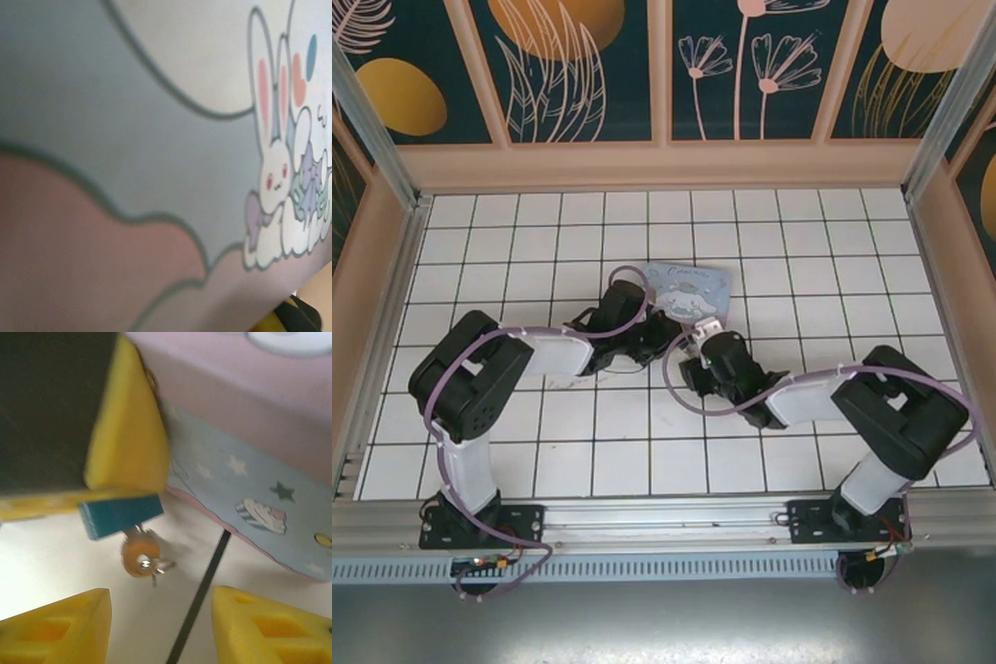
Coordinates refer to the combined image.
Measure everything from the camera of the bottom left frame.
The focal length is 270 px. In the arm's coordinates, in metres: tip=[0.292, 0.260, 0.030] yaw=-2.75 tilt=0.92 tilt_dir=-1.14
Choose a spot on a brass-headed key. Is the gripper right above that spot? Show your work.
Brass-headed key: at (140, 553)
Going straight down, the gripper lands at: (164, 607)
Error right in the image ≈ -0.006 m
Error up in the image ≈ 0.013 m
Image right, in the arm's axes = (cos(yaw), sin(yaw)) = (cos(-2.75), sin(-2.75)) = (-0.924, -0.382)
Image up, in the arm's axes = (-sin(yaw), cos(yaw)) = (0.382, -0.924)
Move = error right × image right + error up × image up = -0.006 × (-0.924, -0.382) + 0.013 × (0.382, -0.924) = (0.011, -0.010) m
Target = tip + move = (0.292, 0.260) + (0.011, -0.010) = (0.303, 0.250) m
Length of the move = √(0.011² + (-0.010)²) = 0.015 m
Lined up (within 0.02 m)? 0.015 < 0.02, so yes
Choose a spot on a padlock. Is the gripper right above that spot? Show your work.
Padlock: at (119, 515)
Going straight down, the gripper lands at: (164, 607)
Error right in the image ≈ -0.010 m
Error up in the image ≈ 0.020 m
Image right, in the arm's axes = (cos(yaw), sin(yaw)) = (cos(-2.75), sin(-2.75)) = (-0.924, -0.382)
Image up, in the arm's axes = (-sin(yaw), cos(yaw)) = (0.382, -0.924)
Move = error right × image right + error up × image up = -0.010 × (-0.924, -0.382) + 0.020 × (0.382, -0.924) = (0.017, -0.015) m
Target = tip + move = (0.292, 0.260) + (0.017, -0.015) = (0.309, 0.245) m
Length of the move = √(0.017² + (-0.015)²) = 0.023 m
Lined up (within 0.02 m)? 0.023 ≥ 0.02, so no
